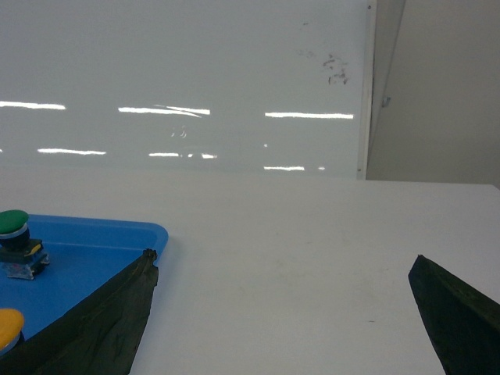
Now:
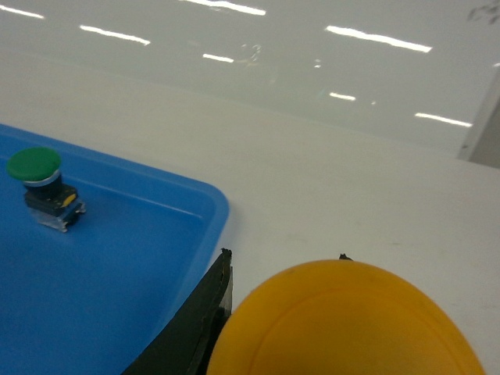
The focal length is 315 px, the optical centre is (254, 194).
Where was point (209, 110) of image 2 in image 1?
[152, 180]
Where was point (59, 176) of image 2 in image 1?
[27, 229]
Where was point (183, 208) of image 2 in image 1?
[132, 247]
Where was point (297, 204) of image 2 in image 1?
[227, 230]
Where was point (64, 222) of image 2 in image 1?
[31, 270]
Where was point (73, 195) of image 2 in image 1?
[39, 245]
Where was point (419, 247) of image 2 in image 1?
[327, 242]
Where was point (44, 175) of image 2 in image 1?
[13, 228]
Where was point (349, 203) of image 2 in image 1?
[270, 223]
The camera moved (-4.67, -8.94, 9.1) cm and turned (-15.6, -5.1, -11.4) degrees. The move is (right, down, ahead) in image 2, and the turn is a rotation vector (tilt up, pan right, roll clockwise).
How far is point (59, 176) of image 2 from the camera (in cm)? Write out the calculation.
Match in image 1: (27, 229)
Lens distortion: small
With the camera's turn undone = (27, 229) rotated by (15.6, 5.1, 11.4) degrees = (68, 102)
Disparity in y = 102 - 176 = -74 px
Pixels from centre = 102 - 194 = -92 px
Depth = (focal length * move down - pixels from centre * move ahead) / disparity = (315 * (-8.94) - (-92) * 9.1) / (-74) = (-2816.1 - (-837.2)) / (-74) = -1978.9 / (-74) = 26.7 cm
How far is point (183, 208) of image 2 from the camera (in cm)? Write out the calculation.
Match in image 1: (132, 247)
Lens distortion: small
With the camera's turn undone = (132, 247) rotated by (15.6, 5.1, 11.4) degrees = (164, 139)
Disparity in y = 139 - 208 = -69 px
Pixels from centre = 139 - 194 = -55 px
Depth = (focal length * move down - pixels from centre * move ahead) / disparity = (315 * (-8.94) - (-55) * 9.1) / (-69) = (-2816.1 - (-500.5)) / (-69) = -2315.6 / (-69) = 33.6 cm
